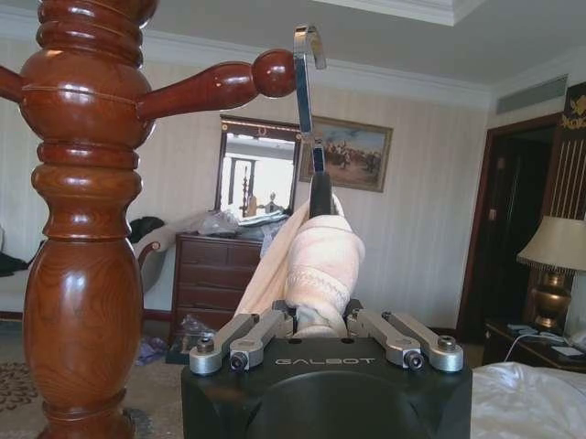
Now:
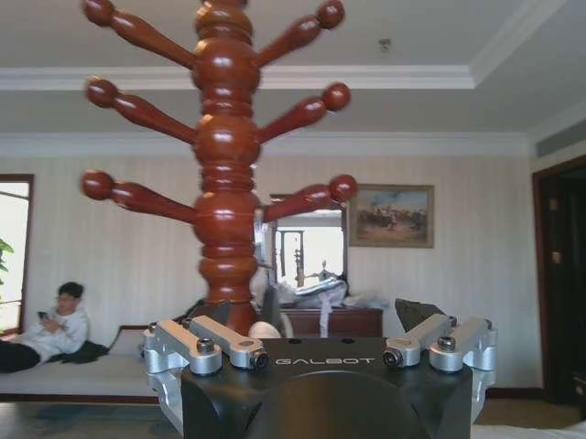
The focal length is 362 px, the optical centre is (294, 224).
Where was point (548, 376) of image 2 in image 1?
[462, 319]
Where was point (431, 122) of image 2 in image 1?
[402, 58]
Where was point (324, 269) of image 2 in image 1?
[272, 201]
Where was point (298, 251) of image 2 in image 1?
[246, 181]
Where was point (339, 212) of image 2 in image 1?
[292, 144]
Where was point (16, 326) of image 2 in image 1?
out of view
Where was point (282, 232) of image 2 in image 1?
[233, 159]
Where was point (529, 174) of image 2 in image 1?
[485, 129]
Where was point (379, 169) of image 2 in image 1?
[340, 103]
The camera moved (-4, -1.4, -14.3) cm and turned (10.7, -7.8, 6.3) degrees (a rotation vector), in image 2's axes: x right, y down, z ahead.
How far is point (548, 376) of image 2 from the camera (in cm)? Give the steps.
In image 1: (462, 319)
Lens distortion: small
Without the rotation = (462, 319) rotated by (-10.7, 7.8, -6.3) degrees = (556, 382)
Parallax in x = 556 - 548 = 8 px, too small to triangulate
Estimated depth ≈ 319.9 cm
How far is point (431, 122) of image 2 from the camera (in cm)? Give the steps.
In image 1: (402, 58)
Lens distortion: small
Without the rotation = (402, 58) rotated by (-10.7, 7.8, -6.3) degrees = (433, 116)
Parallax in y = 116 - 122 = -6 px, too small to triangulate
Estimated depth ≈ 325.0 cm
